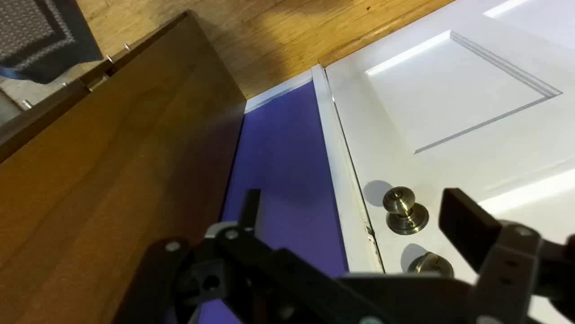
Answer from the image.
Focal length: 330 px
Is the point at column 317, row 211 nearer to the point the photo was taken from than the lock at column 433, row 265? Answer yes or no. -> No.
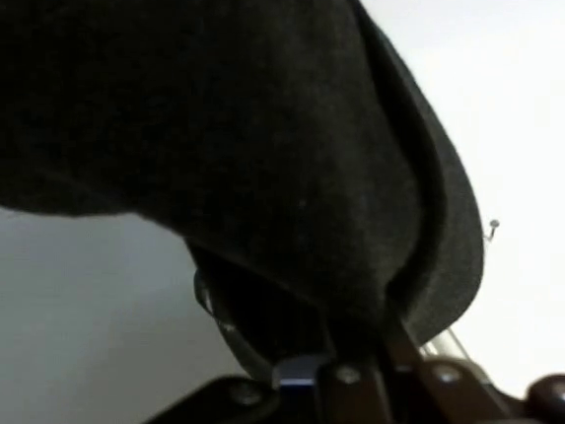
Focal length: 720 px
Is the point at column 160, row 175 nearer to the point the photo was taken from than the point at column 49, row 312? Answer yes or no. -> Yes.
